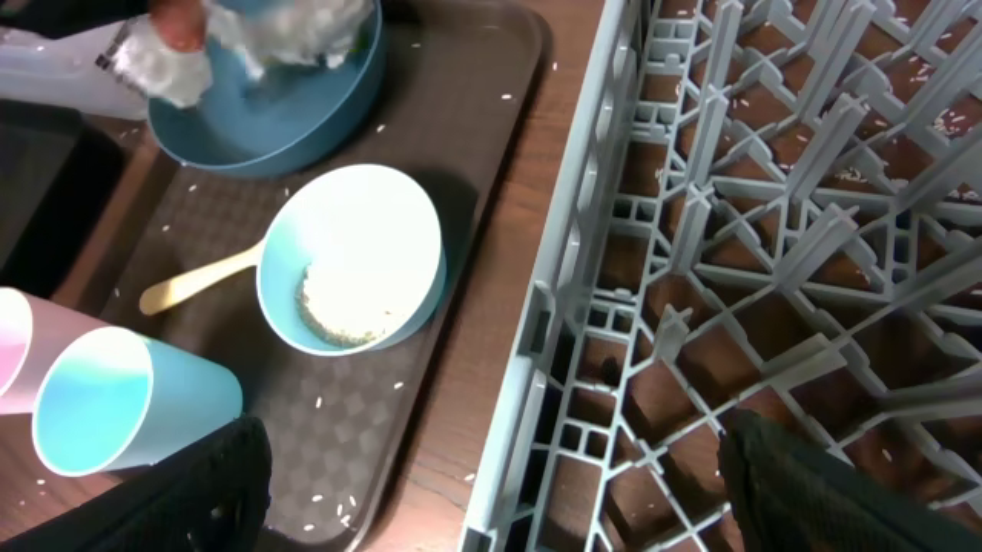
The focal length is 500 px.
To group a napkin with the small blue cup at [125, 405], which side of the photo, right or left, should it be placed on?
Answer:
left
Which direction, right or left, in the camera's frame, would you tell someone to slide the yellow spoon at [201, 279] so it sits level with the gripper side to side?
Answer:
right
